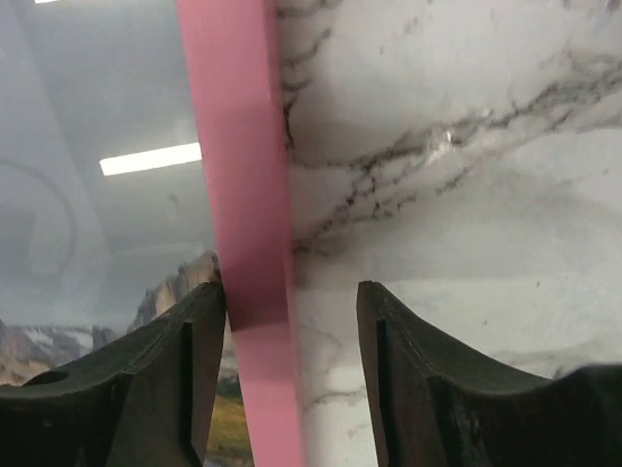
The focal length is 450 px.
[request] How long would a straight line from the surface at (262,384) to the surface at (178,205) be? Reply in plain English.
[reply] The distance is about 70 mm.
[request] How far is the surface at (90,180) from the surface at (178,61)? Reply in plain English.
[reply] My estimate is 51 mm.
[request] Tell me the distance between the surface at (165,239) and the surface at (279,417). Reply in plain English.
[reply] Somewhere around 79 mm.
[request] Which is closer to the camera if you compare the surface at (87,350) and the surface at (178,205)? Reply in plain English.
[reply] The surface at (178,205) is the nearer one.
[request] How far from the camera would you say the surface at (279,417) is? Reply in plain English.
[reply] It's roughly 169 mm from the lens.
[request] Along the viewing direction, how far away is the surface at (90,180)? Reply in plain English.
[reply] Somewhere near 145 mm.
[request] Let me know the depth of the surface at (262,384). Reply in plain English.
[reply] That's 160 mm.
